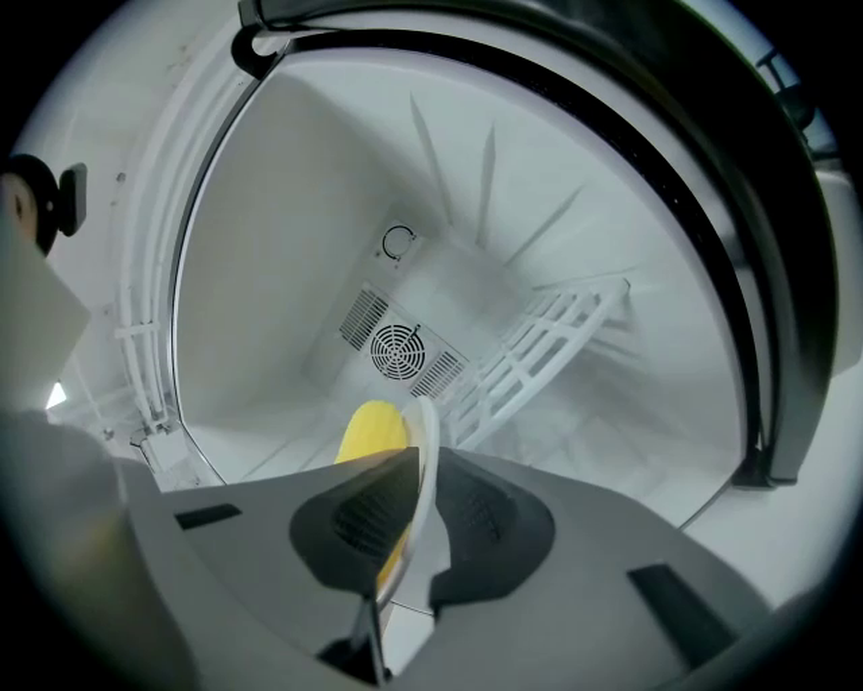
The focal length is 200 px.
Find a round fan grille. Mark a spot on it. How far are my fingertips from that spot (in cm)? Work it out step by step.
Where the fingertips would meet: pixel (413, 441), depth ≈ 10.7 cm
Round fan grille: pixel (397, 346), depth ≈ 28.0 cm
Forward = object depth - fingertip depth = 28.0 - 10.7 = 17.3 cm
Right of the fingertips ≈ -3.4 cm
Down from the fingertips ≈ -5.2 cm
Total distance = √(forward² + right² + down²) = √(17.3² + (-3.4)² + (-5.2)²) = 18.4 cm
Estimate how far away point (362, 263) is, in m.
0.27
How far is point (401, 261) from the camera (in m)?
0.26
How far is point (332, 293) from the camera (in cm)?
27.6
